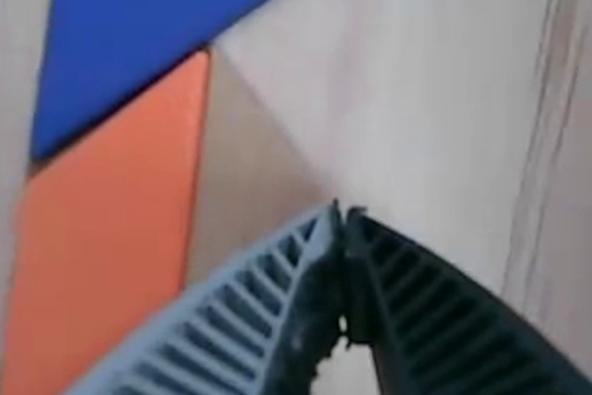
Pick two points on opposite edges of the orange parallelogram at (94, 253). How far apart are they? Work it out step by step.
Actual size ≈ 2.8 cm
Endpoints: (18, 244), (184, 264)
Size in the image = √((184 - 18)² + (264 - 244)²) = 167 px
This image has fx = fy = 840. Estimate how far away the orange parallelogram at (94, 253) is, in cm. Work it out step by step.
Distance = focal length · actual size / size in the image = 840 · 2.8 / 167 = 14.1 cm
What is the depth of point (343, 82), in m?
0.142
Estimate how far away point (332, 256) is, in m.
0.119
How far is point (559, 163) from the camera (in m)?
0.140
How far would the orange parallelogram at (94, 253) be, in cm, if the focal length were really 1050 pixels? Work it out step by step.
Distance = focal length · actual size / size in the image = 1050 · 2.8 / 167 = 17.6 cm
